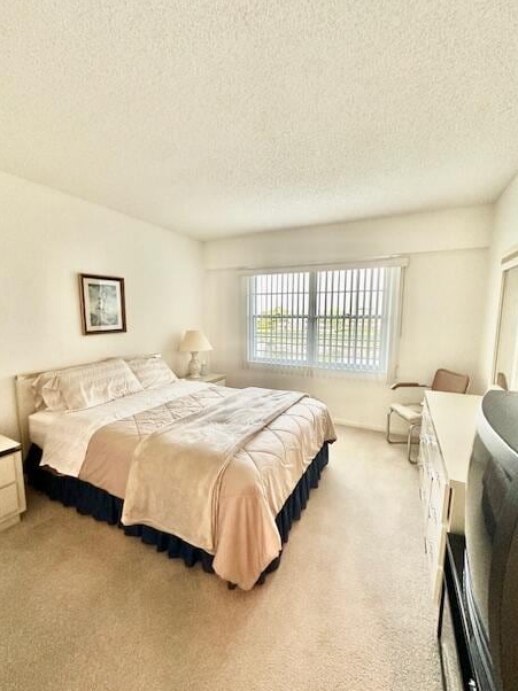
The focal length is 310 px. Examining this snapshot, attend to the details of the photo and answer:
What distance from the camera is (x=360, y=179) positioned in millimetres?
2535

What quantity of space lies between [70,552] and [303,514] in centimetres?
157

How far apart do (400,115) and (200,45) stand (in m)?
1.09

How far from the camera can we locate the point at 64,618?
4.82ft

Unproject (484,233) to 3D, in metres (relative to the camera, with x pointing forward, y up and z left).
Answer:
(3.13, 1.11, -2.24)

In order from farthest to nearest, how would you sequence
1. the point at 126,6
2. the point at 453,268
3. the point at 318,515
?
the point at 453,268
the point at 318,515
the point at 126,6

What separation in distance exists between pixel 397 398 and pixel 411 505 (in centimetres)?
149

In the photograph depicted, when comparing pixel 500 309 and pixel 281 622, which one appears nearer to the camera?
pixel 281 622

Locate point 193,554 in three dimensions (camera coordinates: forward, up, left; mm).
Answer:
(1775, -1233, 387)

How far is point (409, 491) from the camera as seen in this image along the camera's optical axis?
8.42 feet

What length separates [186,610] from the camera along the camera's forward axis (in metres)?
1.52

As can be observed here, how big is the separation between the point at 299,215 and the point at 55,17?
102 inches

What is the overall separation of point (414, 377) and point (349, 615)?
2.64m

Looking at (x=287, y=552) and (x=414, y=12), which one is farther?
(x=287, y=552)

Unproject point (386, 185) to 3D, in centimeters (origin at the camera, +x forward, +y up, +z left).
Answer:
(265, 135, -107)

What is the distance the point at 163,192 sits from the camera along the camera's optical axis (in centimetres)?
278

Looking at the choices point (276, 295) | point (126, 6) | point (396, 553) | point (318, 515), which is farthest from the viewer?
point (276, 295)

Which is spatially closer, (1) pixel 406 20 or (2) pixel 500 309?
(1) pixel 406 20

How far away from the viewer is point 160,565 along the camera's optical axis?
179cm

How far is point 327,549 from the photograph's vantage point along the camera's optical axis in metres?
1.95

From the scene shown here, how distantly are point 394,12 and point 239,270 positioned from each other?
135 inches

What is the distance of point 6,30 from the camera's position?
1.20m

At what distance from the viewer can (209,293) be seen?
476 centimetres
